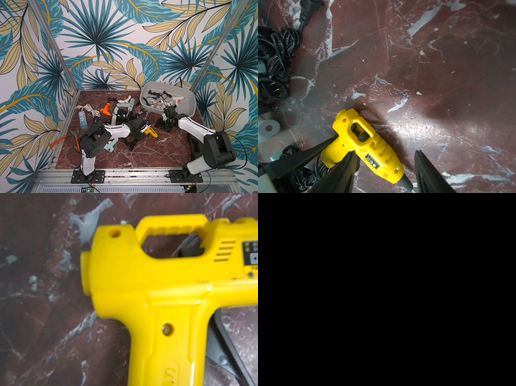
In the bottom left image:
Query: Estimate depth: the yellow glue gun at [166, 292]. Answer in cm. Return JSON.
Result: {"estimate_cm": 7.6}
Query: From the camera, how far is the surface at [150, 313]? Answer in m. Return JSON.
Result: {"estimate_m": 0.077}
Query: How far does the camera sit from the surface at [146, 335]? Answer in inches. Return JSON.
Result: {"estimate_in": 3.0}
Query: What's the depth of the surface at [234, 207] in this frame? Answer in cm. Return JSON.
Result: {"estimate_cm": 11.3}
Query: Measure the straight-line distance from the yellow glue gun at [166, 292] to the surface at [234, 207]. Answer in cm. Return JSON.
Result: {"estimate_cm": 7.2}
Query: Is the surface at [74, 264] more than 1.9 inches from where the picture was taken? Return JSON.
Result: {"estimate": true}
